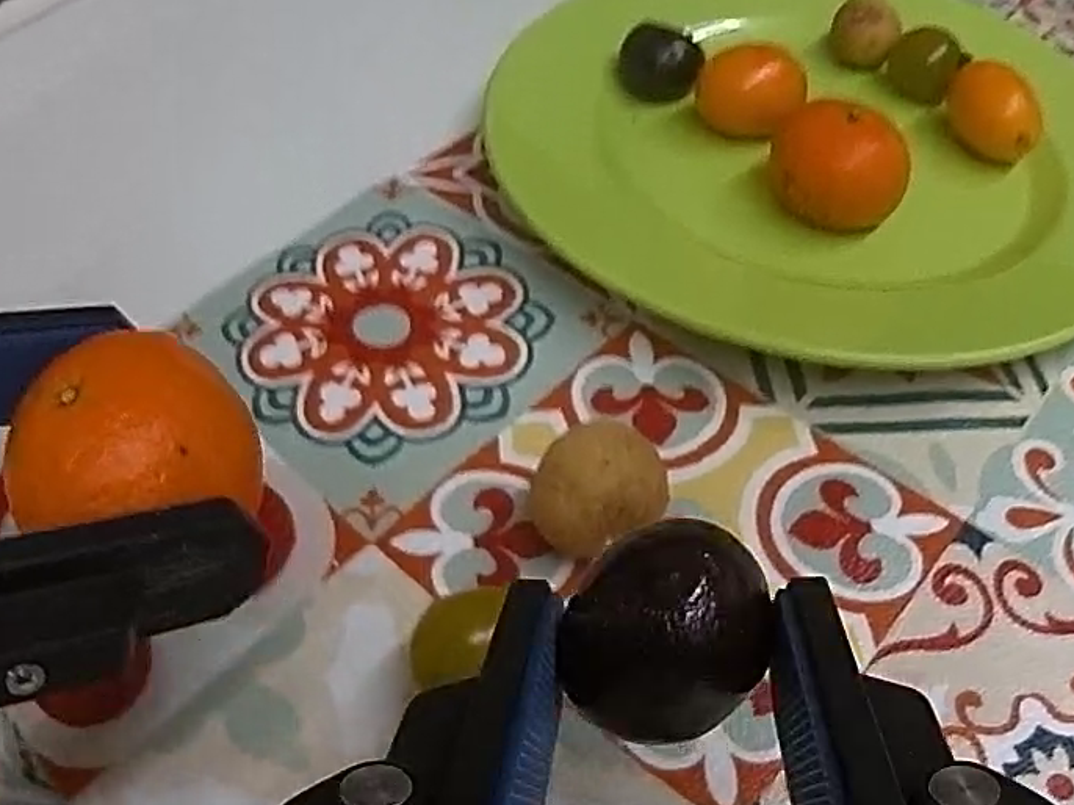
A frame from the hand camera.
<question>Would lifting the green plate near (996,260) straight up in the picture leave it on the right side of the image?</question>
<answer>Yes.</answer>
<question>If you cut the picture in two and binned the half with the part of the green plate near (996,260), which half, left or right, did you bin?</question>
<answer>Right.</answer>
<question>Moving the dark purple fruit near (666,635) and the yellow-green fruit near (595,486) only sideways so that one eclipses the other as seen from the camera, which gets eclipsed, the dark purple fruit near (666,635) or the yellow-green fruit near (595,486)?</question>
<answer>The yellow-green fruit.</answer>
